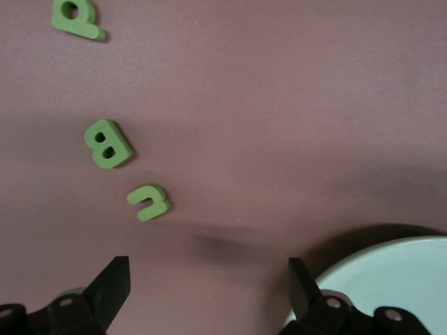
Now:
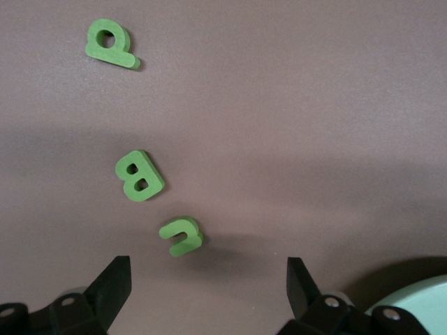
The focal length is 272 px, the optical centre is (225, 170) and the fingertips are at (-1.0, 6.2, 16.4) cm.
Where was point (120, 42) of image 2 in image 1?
[84, 14]
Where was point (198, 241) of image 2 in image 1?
[163, 207]
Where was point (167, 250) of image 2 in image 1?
[135, 215]
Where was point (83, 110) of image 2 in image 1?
[54, 81]
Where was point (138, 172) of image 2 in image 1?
[106, 140]
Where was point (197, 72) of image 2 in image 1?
[161, 44]
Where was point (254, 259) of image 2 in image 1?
[219, 225]
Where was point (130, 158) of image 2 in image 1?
[98, 127]
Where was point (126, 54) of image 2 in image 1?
[90, 26]
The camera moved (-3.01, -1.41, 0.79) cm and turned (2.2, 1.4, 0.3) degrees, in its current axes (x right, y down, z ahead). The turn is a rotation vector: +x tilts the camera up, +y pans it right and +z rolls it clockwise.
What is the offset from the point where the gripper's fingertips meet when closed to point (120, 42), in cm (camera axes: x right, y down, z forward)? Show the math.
Match in image 1: (84, 14)
Lens distortion: small
Without the rotation = (84, 14) rotated by (-2.2, -1.4, -0.3) degrees = (78, 26)
Disparity in x = 78 - 120 = -42 px
Pixels from centre = 78 - 225 = -147 px
Depth = (focal length * move right - pixels from centre * move ahead) / disparity = (272 * (-3.01) - (-147) * 0.79) / (-42) = (-818.72 - (-116.13)) / (-42) = -702.59 / (-42) = 16.7 cm
Right of the camera = (x - centre x) * depth / focal length = (120 - 225) * 16.7 / 272 = -6.4 cm
Down from the camera = (y - centre y) * depth / focal length = (42 - 170) * 16.7 / 272 = -7.9 cm
From the fingertips = (right, down, depth) - fingertips = (-6.4, -7.9, 16.7) - (-1.0, 6.2, 16.4) = (-5.4, -14.1, 0.3) cm
Between the fingers? no
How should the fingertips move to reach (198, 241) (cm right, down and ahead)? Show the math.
Match in image 1: (163, 207)
Lens distortion: small
Without the rotation = (163, 207) rotated by (-2.2, -1.4, -0.3) degrees = (156, 218)
Disparity in x = 156 - 198 = -42 px
Pixels from centre = 156 - 225 = -69 px
Depth = (focal length * move right - pixels from centre * move ahead) / disparity = (272 * (-3.01) - (-69) * 0.79) / (-42) = (-818.72 - (-54.51)) / (-42) = -764.21 / (-42) = 18.2 cm
Right of the camera = (x - centre x) * depth / focal length = (198 - 225) * 18.2 / 272 = -1.8 cm
Down from the camera = (y - centre y) * depth / focal length = (241 - 170) * 18.2 / 272 = 4.8 cm
From the fingertips = (right, down, depth) - fingertips = (-1.8, 4.8, 18.2) - (-1.0, 6.2, 16.4) = (-0.8, -1.4, 1.8) cm
Between the fingers? no
